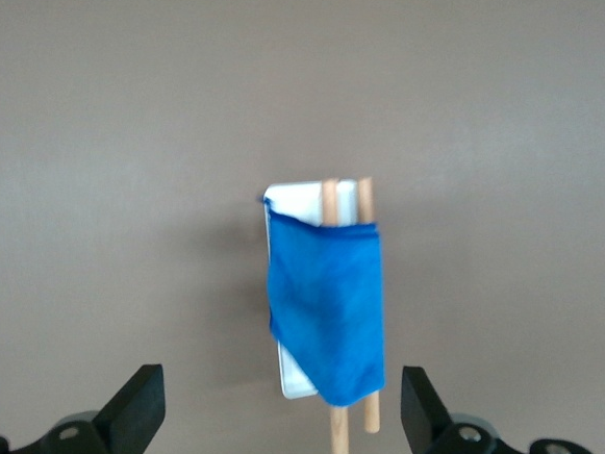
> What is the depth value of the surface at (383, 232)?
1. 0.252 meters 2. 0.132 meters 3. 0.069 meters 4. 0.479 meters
4
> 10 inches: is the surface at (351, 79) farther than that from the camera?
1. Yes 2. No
1
